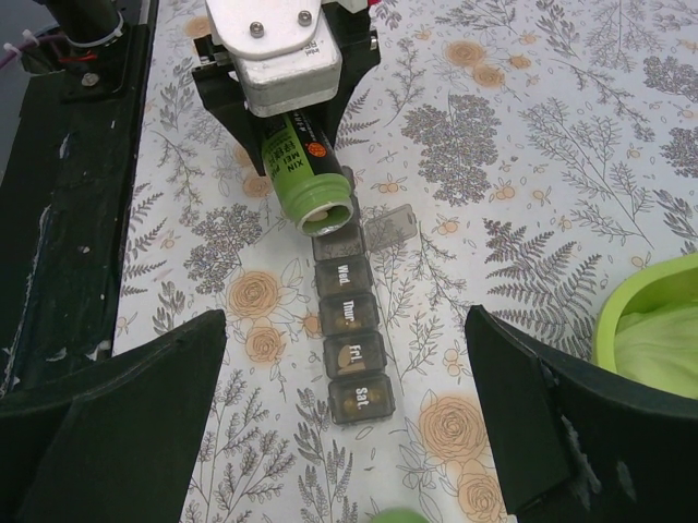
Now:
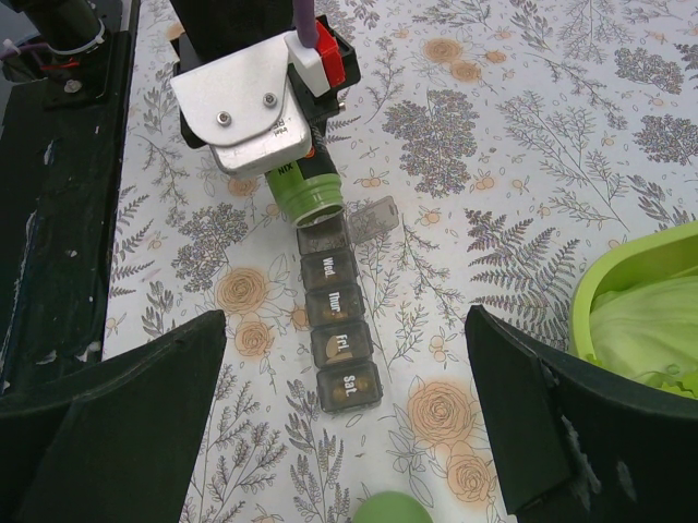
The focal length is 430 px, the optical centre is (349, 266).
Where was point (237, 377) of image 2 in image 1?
[247, 383]
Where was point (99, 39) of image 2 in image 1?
[118, 32]
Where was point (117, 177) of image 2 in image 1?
[131, 173]
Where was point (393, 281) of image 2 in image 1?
[408, 291]
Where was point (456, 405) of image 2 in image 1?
[469, 422]
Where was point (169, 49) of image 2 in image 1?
[187, 44]
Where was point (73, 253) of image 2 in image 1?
[86, 249]
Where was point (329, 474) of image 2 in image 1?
[338, 487]
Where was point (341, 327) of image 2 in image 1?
[355, 337]
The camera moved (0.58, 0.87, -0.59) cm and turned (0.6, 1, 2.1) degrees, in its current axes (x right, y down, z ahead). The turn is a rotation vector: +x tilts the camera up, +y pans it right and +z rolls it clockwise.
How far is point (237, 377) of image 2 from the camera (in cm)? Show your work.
In image 1: (247, 383)
Lens distortion: small
Without the rotation = (247, 383) rotated by (-0.6, -1, -2.1) degrees = (243, 392)
Disparity in y = 392 - 377 = 15 px
Pixels from centre = 392 - 266 = 126 px
Depth = (focal length * move down - pixels from centre * move ahead) / disparity = (430 * 0.87 - 126 * (-0.59)) / 15 = (374.1 - (-74.34)) / 15 = 448.44 / 15 = 29.9 cm
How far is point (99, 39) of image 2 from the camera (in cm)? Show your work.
In image 1: (118, 32)
Lens distortion: small
Without the rotation = (118, 32) rotated by (-0.6, -1, -2.1) degrees = (101, 44)
Disparity in y = 44 - 39 = 5 px, too small to triangulate
Depth ≈ 47.6 cm
